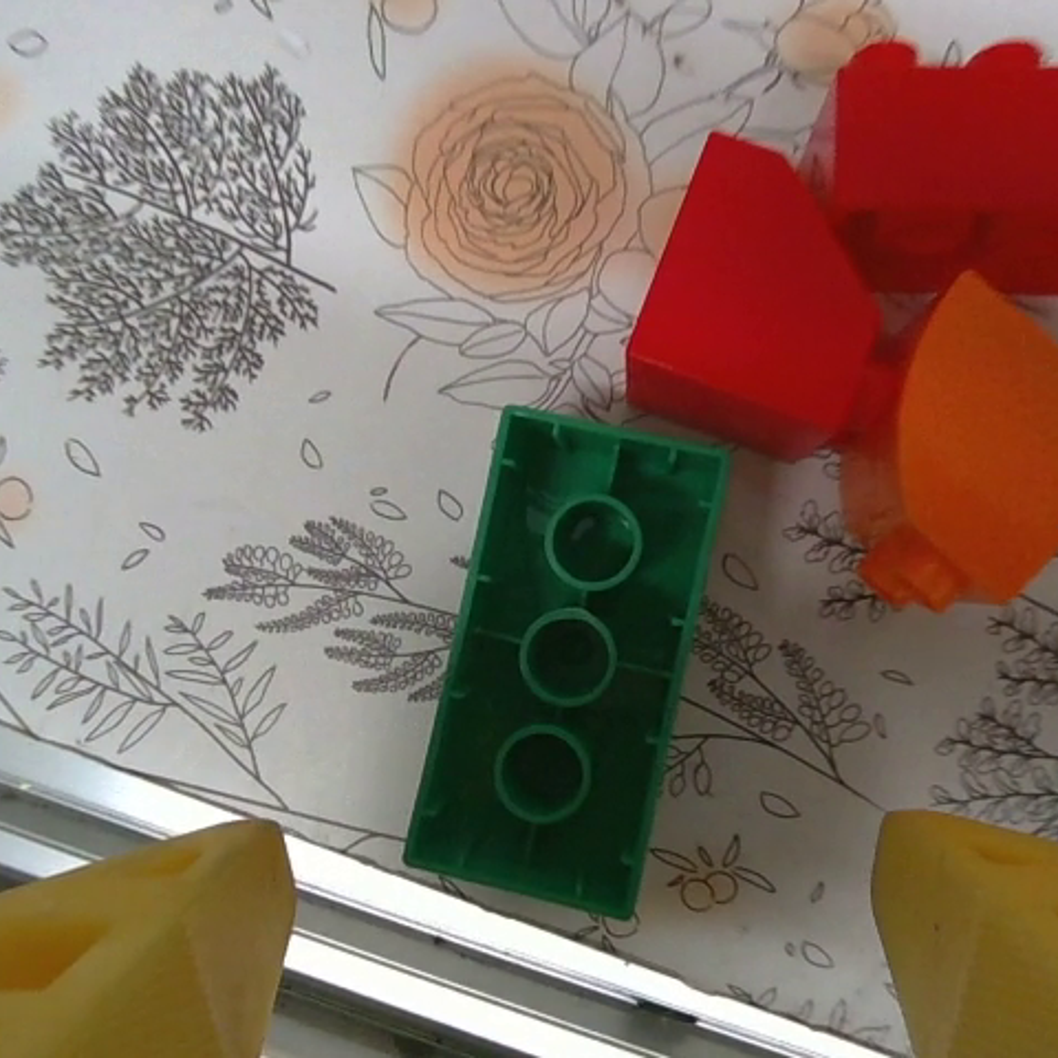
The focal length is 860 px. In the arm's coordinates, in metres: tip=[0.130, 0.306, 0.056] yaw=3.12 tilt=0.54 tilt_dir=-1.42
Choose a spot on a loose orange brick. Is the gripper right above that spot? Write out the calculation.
Loose orange brick: pixel (986, 441)
Spot straight below the gripper: (600, 803)
Offset right in the picture ≈ 0.049 m
Offset up in the picture ≈ 0.046 m
Picture right, in the arm's axes = (cos(yaw), sin(yaw)) = (cos(3.12), sin(3.12)) = (-1.000, 0.022)
Picture up, in the arm's axes = (-sin(yaw), cos(yaw)) = (-0.022, -1.000)
Move = offset right × picture right + offset up × picture up = 0.049 × (-1.000, 0.022) + 0.046 × (-0.022, -1.000) = (-0.050, -0.045) m
Goal = tip + move = (0.130, 0.306) + (-0.050, -0.045) = (0.080, 0.261) m
Length of the move = √((-0.050)² + (-0.045)²) = 0.067 m
Lined up (within 0.02 m)? 0.067 ≥ 0.02, so no
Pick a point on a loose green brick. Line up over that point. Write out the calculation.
Loose green brick: pixel (567, 653)
Spot straight below the gripper: (600, 803)
Offset right in the picture ≈ -0.004 m
Offset up in the picture ≈ 0.021 m
Picture right, in the arm's axes = (cos(yaw), sin(yaw)) = (cos(3.12), sin(3.12)) = (-1.000, 0.022)
Picture up, in the arm's axes = (-sin(yaw), cos(yaw)) = (-0.022, -1.000)
Move = offset right × picture right + offset up × picture up = -0.004 × (-1.000, 0.022) + 0.021 × (-0.022, -1.000) = (0.004, -0.021) m
Goal = tip + move = (0.130, 0.306) + (0.004, -0.021) = (0.134, 0.285) m
Length of the move = √(0.004² + (-0.021)²) = 0.021 m
Lined up before moving (within 0.02 m)? 0.021 ≥ 0.02, so no
